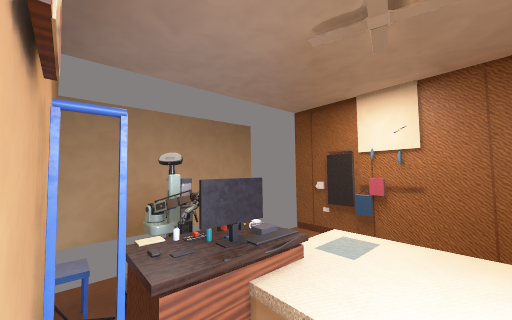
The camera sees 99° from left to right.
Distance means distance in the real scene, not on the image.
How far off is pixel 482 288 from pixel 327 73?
8.638ft

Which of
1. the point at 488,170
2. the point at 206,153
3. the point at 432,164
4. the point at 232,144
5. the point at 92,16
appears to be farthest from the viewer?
the point at 232,144

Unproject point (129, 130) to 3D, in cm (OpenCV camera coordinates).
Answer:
(-256.8, -59.9, 446.8)

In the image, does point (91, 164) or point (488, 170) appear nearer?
point (488, 170)

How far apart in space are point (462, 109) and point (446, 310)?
2.948 meters

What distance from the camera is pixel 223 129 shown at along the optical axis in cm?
595.2

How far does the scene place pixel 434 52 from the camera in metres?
2.521

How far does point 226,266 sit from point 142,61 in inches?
100.43

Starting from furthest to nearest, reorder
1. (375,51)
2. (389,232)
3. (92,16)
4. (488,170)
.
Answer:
1. (389,232)
2. (488,170)
3. (375,51)
4. (92,16)

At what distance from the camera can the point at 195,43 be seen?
89.77 inches

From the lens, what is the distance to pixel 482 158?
2770 millimetres

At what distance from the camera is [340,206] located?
4175 mm

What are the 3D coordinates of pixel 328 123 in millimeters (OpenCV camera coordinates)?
(1452, -731, 4408)

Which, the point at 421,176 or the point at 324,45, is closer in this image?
the point at 324,45

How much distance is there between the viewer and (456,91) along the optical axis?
297.0 centimetres

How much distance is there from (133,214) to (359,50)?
4742 millimetres

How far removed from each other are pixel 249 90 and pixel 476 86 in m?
3.050

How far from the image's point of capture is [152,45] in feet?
7.563

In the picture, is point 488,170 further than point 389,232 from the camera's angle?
No

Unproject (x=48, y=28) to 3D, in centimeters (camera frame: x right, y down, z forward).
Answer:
(-40.4, -25.6, 42.9)

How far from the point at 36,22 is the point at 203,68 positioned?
2602mm

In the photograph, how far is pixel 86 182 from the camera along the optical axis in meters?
3.975

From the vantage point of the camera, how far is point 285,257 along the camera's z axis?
1602 millimetres
